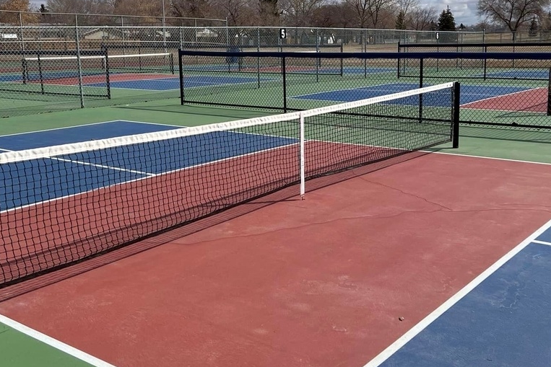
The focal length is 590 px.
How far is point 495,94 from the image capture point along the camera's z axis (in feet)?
73.9

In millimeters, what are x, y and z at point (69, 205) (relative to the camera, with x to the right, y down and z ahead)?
(-2962, 304, 8628)

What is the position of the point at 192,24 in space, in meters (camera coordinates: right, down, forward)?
(-8.65, -16.56, 60.54)

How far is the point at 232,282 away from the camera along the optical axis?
5887 mm

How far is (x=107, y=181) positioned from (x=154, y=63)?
3111cm

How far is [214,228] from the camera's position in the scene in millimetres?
7504

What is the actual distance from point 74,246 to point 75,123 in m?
10.2

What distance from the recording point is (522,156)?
442 inches

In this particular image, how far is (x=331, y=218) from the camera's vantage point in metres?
7.71

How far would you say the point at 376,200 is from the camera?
27.6ft

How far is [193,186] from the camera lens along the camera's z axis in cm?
951

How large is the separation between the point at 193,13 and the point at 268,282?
2995 inches

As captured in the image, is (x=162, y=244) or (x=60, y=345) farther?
(x=162, y=244)

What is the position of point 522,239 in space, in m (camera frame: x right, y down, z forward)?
(2.88, 0.65, 6.78)

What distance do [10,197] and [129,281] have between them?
4.06 m

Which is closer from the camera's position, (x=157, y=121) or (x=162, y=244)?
(x=162, y=244)

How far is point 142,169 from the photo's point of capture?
10737mm

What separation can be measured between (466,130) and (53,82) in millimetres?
22075

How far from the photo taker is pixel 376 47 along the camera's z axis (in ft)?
151

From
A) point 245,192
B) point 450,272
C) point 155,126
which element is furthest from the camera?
point 155,126

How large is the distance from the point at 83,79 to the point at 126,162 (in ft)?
68.9

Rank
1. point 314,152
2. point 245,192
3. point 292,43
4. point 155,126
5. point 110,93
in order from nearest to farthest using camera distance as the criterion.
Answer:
point 245,192, point 314,152, point 155,126, point 110,93, point 292,43

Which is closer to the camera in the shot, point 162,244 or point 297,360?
point 297,360
